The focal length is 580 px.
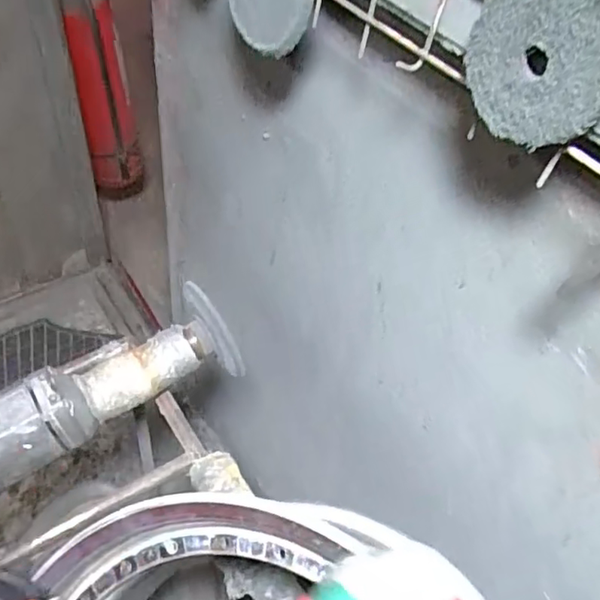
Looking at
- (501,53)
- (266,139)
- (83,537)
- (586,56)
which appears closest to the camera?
(586,56)

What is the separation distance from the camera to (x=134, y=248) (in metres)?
1.706

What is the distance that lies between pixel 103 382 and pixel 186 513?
0.260m

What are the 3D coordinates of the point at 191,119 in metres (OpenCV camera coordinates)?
(-0.156, -0.255, 0.811)

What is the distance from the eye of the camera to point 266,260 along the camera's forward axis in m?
0.839

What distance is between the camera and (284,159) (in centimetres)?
70.0

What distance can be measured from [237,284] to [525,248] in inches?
21.15

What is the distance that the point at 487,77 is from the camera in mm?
363

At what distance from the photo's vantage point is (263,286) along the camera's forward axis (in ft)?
2.902

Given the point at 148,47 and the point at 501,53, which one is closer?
the point at 501,53

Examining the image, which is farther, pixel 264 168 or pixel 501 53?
pixel 264 168

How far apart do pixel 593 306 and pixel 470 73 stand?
19.2 cm

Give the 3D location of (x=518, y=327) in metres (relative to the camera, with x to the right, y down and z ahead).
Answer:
(0.180, 0.024, 0.521)

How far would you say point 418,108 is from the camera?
50.5 centimetres

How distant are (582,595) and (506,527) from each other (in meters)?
0.083

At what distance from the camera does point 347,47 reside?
53.7cm

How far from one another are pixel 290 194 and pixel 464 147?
29.1 centimetres

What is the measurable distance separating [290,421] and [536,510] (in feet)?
1.444

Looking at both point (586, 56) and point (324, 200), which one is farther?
point (324, 200)

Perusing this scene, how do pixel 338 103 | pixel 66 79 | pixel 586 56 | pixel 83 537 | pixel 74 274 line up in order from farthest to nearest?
pixel 74 274, pixel 66 79, pixel 338 103, pixel 83 537, pixel 586 56

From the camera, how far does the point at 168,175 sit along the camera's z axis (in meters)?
0.946

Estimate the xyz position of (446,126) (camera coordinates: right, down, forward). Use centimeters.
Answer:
(11.3, -13.9, 48.7)

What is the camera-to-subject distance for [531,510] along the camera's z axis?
59.3cm
